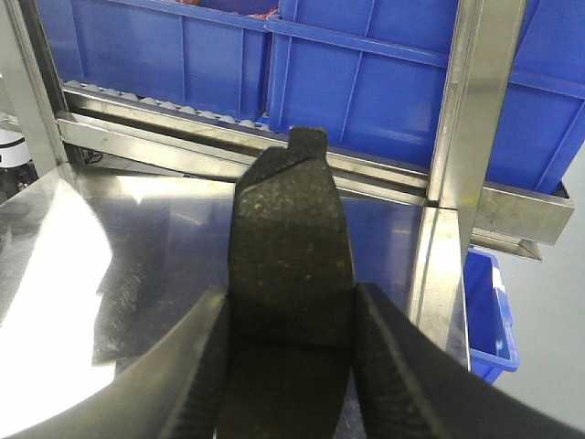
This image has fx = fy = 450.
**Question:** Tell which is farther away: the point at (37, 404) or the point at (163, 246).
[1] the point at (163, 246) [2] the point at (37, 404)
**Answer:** [1]

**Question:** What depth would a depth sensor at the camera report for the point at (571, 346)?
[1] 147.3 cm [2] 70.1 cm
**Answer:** [1]

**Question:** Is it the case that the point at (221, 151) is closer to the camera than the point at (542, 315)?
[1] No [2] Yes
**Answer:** [2]

